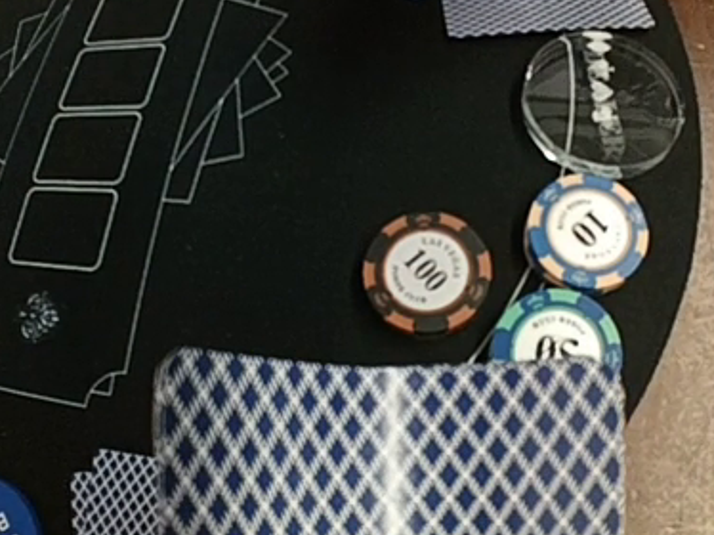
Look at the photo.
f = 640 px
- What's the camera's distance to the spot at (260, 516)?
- I'd say 0.063 meters.
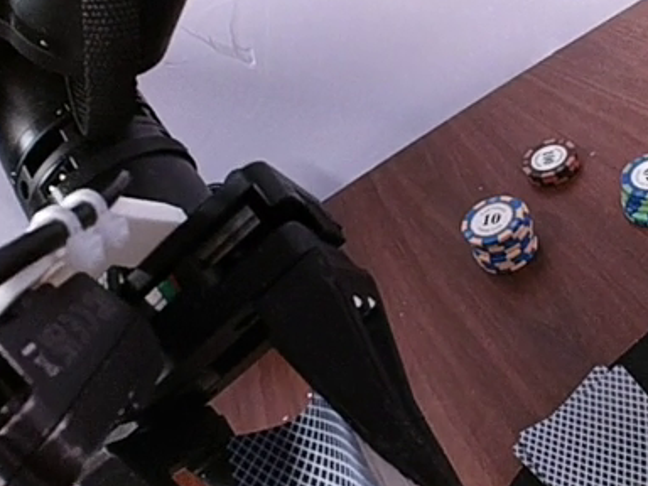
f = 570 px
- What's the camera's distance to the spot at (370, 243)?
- I'd say 0.436 meters.
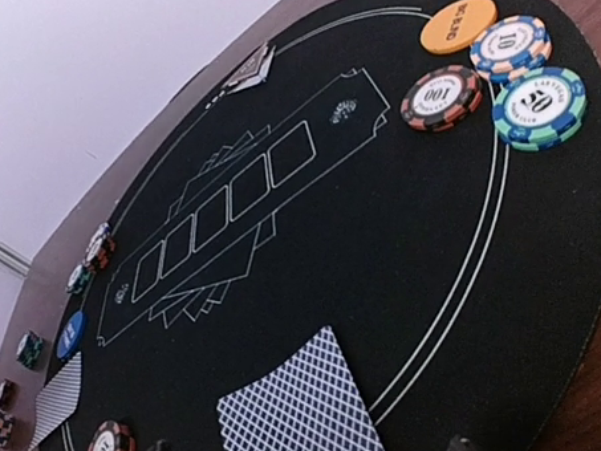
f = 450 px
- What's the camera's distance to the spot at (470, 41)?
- I'd say 0.210 meters.
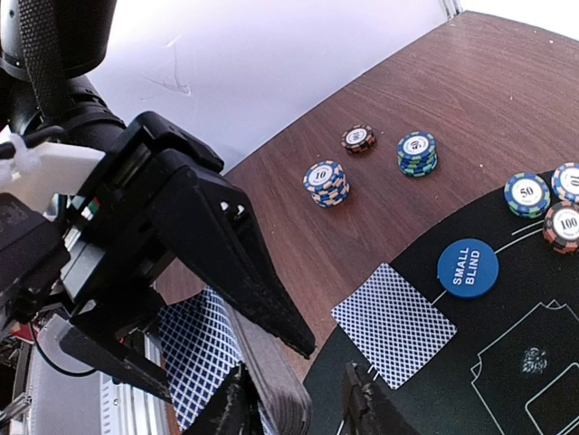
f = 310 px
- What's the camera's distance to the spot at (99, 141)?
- I'd say 0.107 meters.
